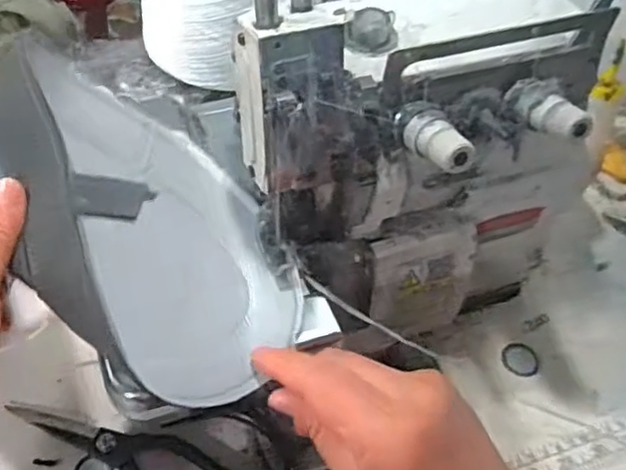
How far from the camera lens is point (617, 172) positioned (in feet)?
1.99

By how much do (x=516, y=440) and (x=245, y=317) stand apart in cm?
21.8

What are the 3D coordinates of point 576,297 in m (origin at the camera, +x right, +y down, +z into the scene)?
(0.193, 0.045, 0.532)

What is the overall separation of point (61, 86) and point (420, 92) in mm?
237

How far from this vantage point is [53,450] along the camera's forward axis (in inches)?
16.11

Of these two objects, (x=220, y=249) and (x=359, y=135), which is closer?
(x=359, y=135)

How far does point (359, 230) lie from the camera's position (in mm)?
386

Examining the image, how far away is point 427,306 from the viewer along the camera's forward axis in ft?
1.47

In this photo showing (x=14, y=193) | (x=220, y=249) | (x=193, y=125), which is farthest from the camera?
(x=193, y=125)

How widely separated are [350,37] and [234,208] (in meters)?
0.12

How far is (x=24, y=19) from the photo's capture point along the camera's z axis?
60.0 cm

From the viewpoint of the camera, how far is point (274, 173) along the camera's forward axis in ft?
1.11

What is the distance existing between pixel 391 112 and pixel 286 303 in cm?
11.7

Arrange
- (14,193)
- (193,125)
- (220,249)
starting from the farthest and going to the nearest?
(193,125), (220,249), (14,193)

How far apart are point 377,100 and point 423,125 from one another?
0.03 m

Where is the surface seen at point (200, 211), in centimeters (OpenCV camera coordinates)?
(-7.1, -1.5, 39.4)

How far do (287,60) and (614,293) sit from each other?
35.6 cm

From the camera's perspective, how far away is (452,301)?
453 mm

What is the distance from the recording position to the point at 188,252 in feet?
1.22

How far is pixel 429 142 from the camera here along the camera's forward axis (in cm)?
32.8

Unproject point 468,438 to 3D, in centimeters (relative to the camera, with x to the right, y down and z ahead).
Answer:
(6.5, 8.9, 30.6)

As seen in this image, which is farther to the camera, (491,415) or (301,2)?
(491,415)

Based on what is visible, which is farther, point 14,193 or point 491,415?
point 491,415
